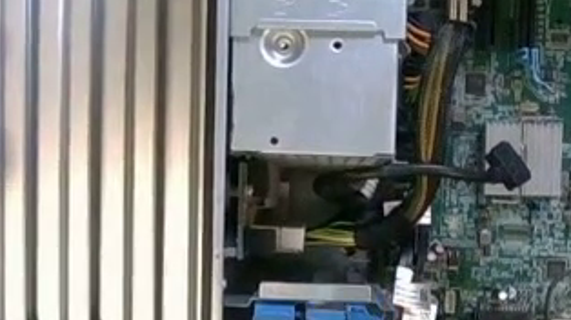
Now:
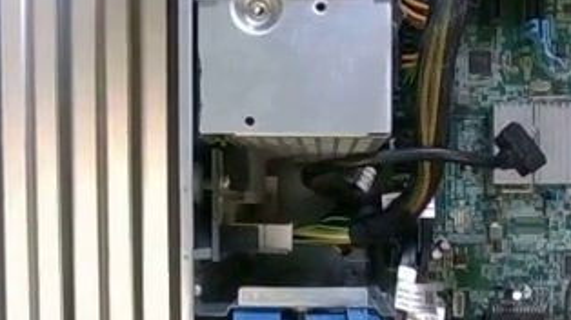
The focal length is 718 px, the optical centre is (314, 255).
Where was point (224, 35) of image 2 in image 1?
[254, 67]
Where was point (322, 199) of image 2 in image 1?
[330, 204]
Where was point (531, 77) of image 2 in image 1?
[521, 98]
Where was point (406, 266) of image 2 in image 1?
[404, 266]
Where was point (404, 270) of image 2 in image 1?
[402, 270]
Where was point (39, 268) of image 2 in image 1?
[69, 259]
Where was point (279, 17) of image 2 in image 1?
[301, 52]
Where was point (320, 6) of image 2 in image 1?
[337, 44]
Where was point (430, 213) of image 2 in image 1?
[426, 220]
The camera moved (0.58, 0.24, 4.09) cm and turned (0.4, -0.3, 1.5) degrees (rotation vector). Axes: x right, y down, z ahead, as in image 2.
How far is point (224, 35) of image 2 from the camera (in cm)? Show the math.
In image 1: (254, 67)
Lens distortion: small
Without the rotation = (254, 67) rotated by (-0.4, 0.3, -1.5) degrees = (253, 74)
Parallax in y = 74 - 35 = 39 px
Pixels from centre = 74 - 255 = -181 px
Depth = (focal length * move down - pixels from centre * move ahead) / parallax = (718 * 0.24 - (-181) * 4.09) / 39 = (172.32 - (-740.29)) / 39 = 912.61 / 39 = 23.4 cm
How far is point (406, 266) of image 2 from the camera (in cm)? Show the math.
In image 1: (404, 266)
Lens distortion: small
Without the rotation = (404, 266) rotated by (-0.4, 0.3, -1.5) degrees = (408, 269)
Parallax in y = 269 - 266 = 3 px, too small to triangulate
Estimated depth ≈ 32.9 cm
